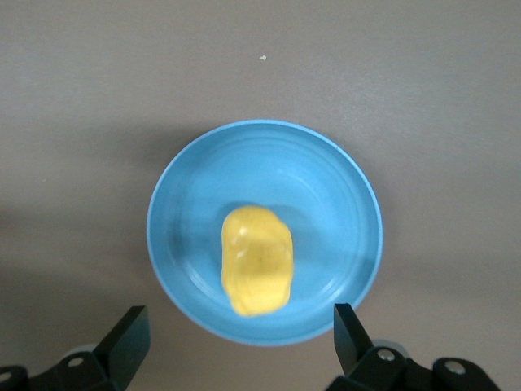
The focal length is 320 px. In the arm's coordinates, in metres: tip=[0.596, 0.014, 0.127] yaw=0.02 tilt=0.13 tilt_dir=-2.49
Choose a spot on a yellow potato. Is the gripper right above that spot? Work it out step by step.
Yellow potato: pixel (257, 244)
Going straight down, the gripper lands at: (258, 253)
Error right in the image ≈ -0.001 m
Error up in the image ≈ 0.007 m
Image right, in the arm's axes = (cos(yaw), sin(yaw)) = (cos(0.02), sin(0.02)) = (1.000, 0.020)
Image up, in the arm's axes = (-sin(yaw), cos(yaw)) = (-0.020, 1.000)
Move = error right · image right + error up · image up = -0.001 · (1.000, 0.020) + 0.007 · (-0.020, 1.000) = (-0.001, 0.007) m
New position = tip + move = (0.596, 0.014) + (-0.001, 0.007) = (0.595, 0.021) m
Length of the move = √((-0.001)² + 0.007²) = 0.007 m
Lined up (within 0.02 m)? 0.007 < 0.02, so yes
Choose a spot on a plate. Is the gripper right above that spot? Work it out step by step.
Plate: pixel (279, 166)
Going straight down, the gripper lands at: (258, 253)
Error right in the image ≈ 0.014 m
Error up in the image ≈ 0.064 m
Image right, in the arm's axes = (cos(yaw), sin(yaw)) = (cos(0.02), sin(0.02)) = (1.000, 0.020)
Image up, in the arm's axes = (-sin(yaw), cos(yaw)) = (-0.020, 1.000)
Move = error right · image right + error up · image up = 0.014 · (1.000, 0.020) + 0.064 · (-0.020, 1.000) = (0.013, 0.064) m
New position = tip + move = (0.596, 0.014) + (0.013, 0.064) = (0.609, 0.078) m
Length of the move = √(0.013² + 0.064²) = 0.065 m
Lined up (within 0.02 m)? 0.065 ≥ 0.02, so no
